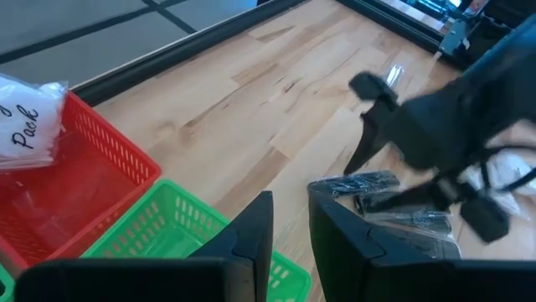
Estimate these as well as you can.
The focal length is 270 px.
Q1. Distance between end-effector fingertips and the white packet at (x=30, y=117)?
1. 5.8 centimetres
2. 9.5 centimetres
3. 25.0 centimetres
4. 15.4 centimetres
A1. 3

